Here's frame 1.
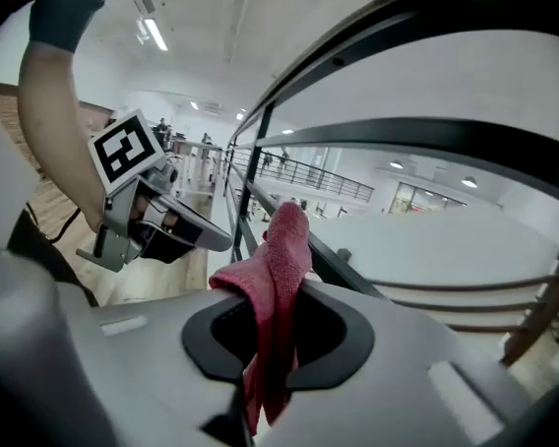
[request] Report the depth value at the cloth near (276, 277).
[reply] 9 cm
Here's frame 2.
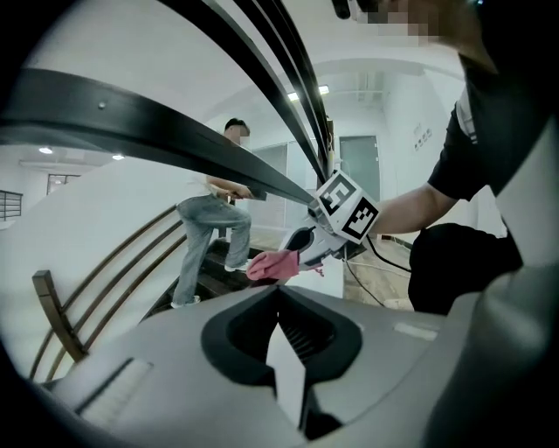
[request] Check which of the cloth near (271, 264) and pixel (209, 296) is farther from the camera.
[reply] pixel (209, 296)
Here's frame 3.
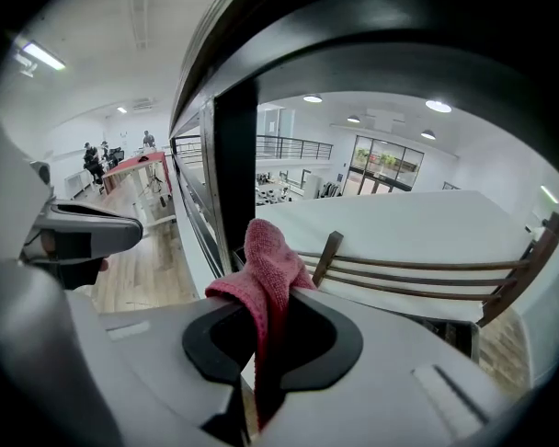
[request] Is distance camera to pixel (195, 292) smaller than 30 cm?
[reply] nope
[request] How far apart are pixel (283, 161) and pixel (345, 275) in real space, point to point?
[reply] 452 cm
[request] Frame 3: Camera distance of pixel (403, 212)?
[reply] 98 cm
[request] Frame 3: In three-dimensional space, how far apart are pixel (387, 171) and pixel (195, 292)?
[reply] 735 cm
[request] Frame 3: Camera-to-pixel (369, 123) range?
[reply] 413 cm
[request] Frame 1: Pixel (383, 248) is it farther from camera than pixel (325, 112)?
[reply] nope
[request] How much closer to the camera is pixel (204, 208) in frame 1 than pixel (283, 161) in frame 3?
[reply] 335 cm
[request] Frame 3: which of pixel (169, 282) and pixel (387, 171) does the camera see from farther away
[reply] pixel (387, 171)
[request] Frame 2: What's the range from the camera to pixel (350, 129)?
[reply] 230 cm
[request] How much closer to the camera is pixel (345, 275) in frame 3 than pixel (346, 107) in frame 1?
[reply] 167 cm
